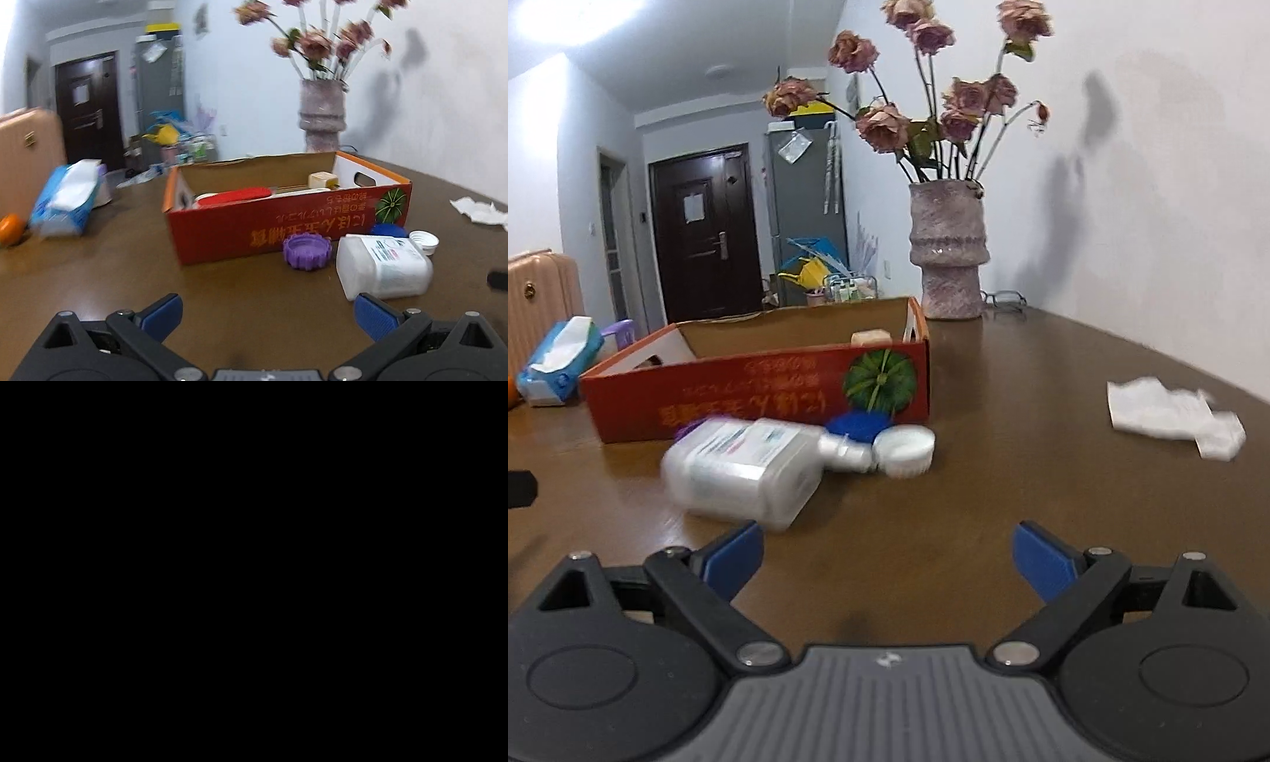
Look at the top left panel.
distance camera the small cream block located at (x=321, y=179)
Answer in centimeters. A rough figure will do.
approx. 49 cm
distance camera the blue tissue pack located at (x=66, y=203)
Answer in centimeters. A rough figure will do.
approx. 35 cm
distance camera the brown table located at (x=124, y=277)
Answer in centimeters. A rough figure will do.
approx. 28 cm
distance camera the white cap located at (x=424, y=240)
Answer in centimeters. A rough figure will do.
approx. 31 cm
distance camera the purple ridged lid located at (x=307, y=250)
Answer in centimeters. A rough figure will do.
approx. 29 cm
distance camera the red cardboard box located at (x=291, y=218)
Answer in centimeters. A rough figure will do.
approx. 31 cm
